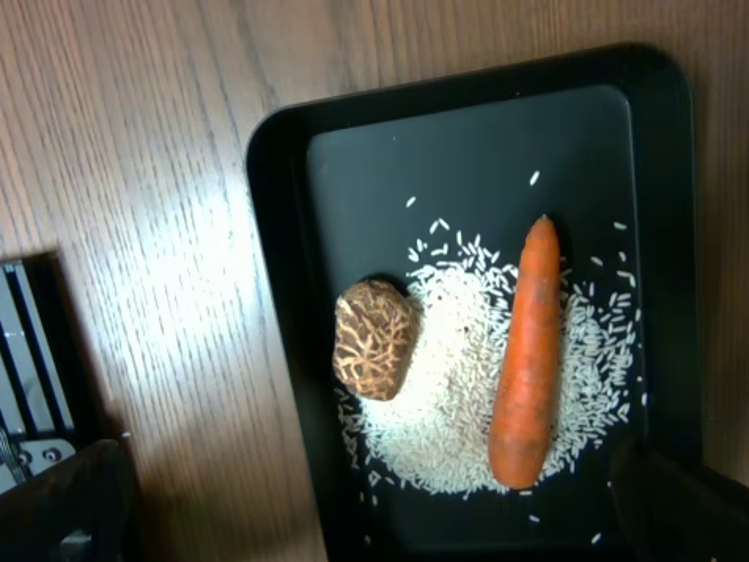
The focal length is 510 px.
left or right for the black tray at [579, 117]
right

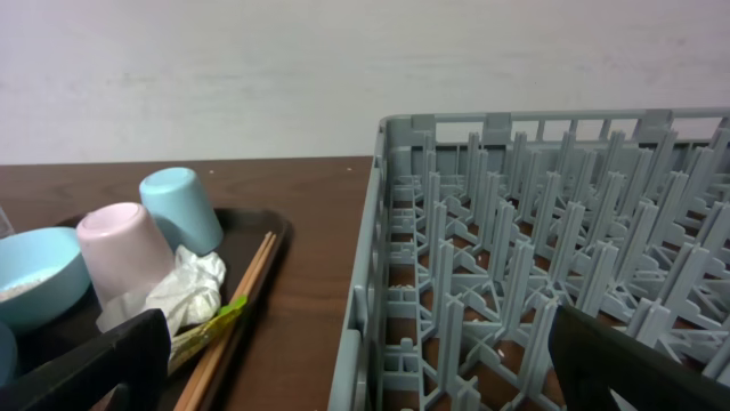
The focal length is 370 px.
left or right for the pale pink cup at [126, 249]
left

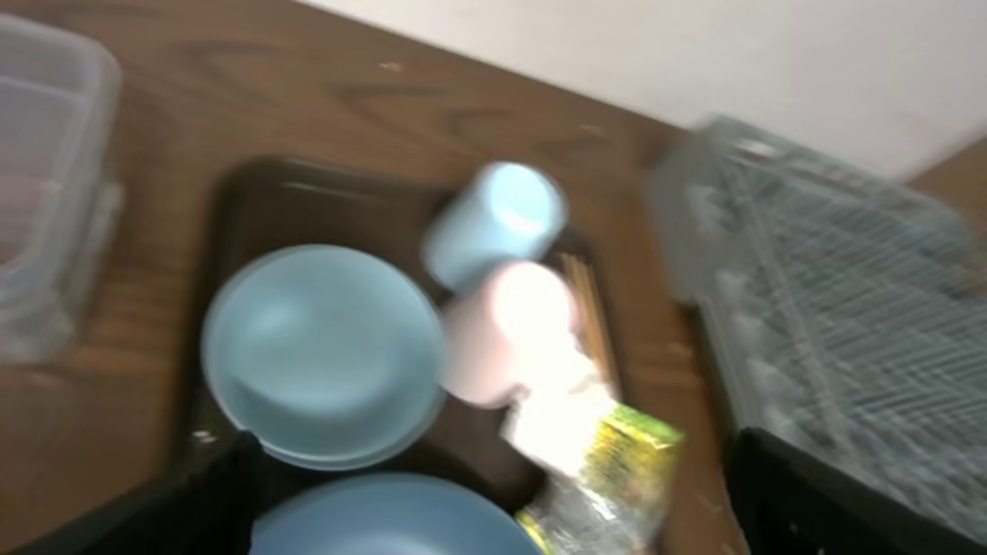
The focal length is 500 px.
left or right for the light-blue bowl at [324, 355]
left

